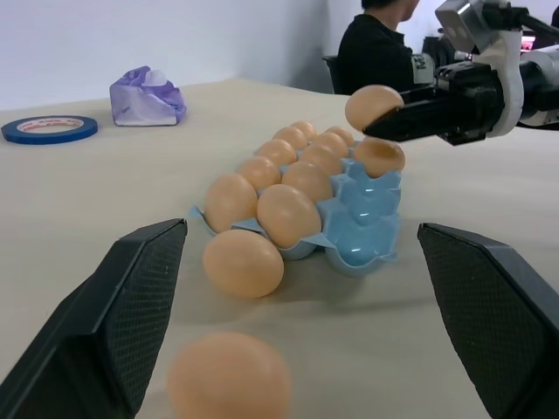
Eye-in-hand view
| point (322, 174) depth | 10.5 inches. |
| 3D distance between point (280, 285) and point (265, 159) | 4.3 inches. |
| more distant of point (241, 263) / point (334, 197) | Point (334, 197). |
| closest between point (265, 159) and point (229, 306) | Point (229, 306). |
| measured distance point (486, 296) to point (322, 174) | 7.9 inches. |
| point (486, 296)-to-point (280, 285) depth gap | 5.8 inches. |
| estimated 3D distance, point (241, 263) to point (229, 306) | 1.0 inches. |
